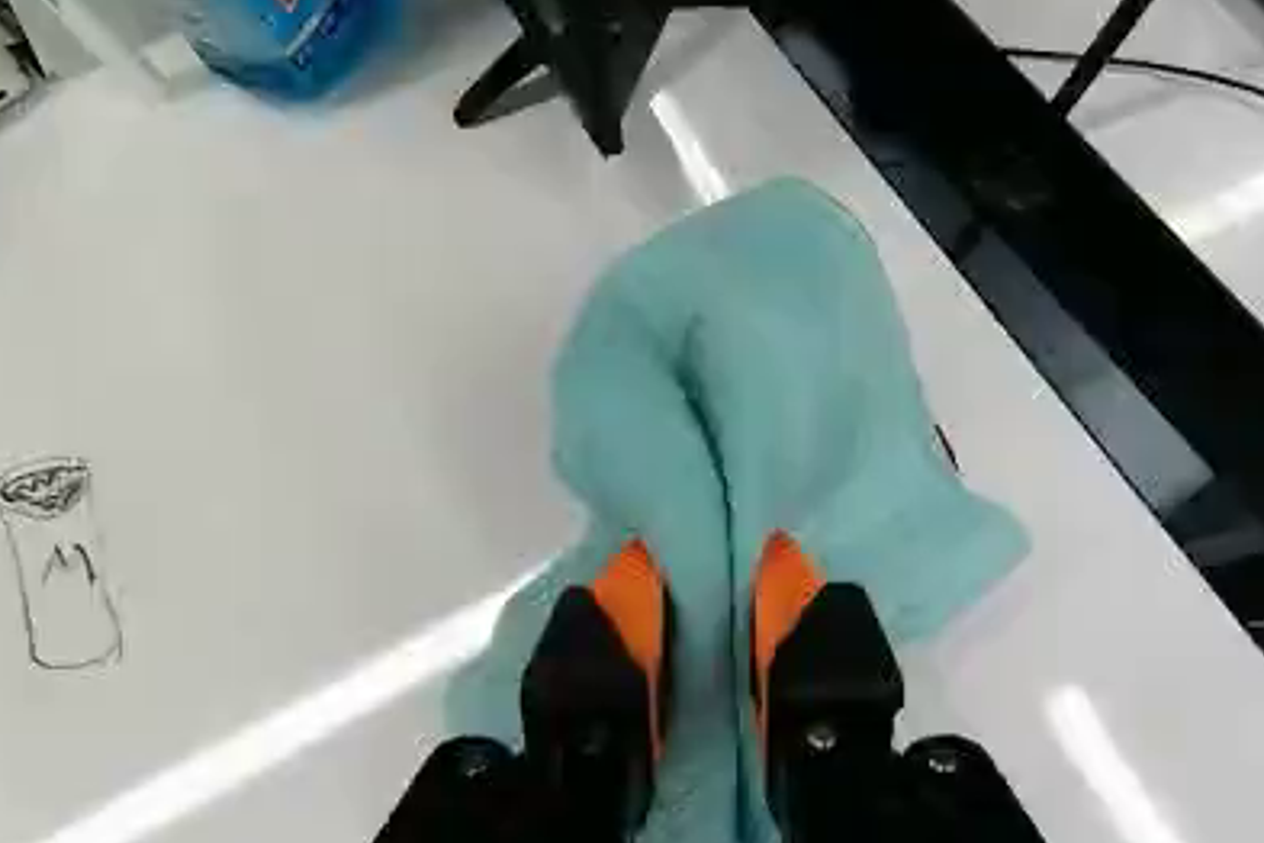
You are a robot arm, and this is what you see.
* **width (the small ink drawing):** 33 millimeters
